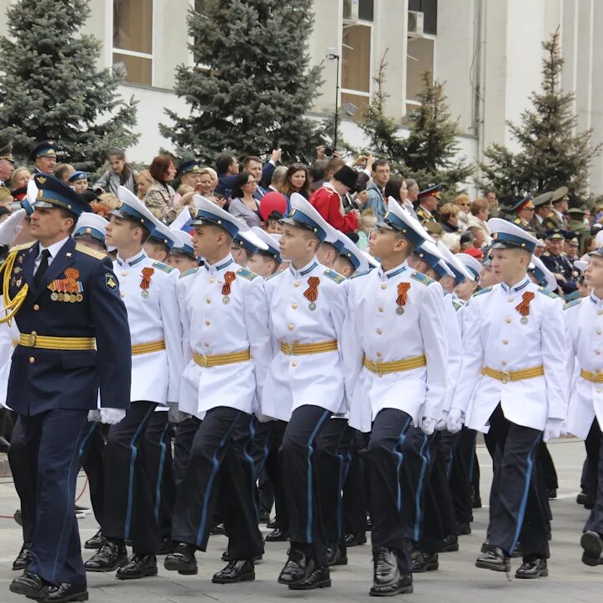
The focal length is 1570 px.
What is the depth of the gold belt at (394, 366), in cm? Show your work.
Edge pixels: (363, 366), (426, 363)
Physical size ~ 37.1 cm
Size in the image = sqrt((426 - 363)**2 + (366 - 363)**2) = 63 px
Depth = focal length * physical size / size in the image = 1570 * 37.1 / 63 = 924.6 cm
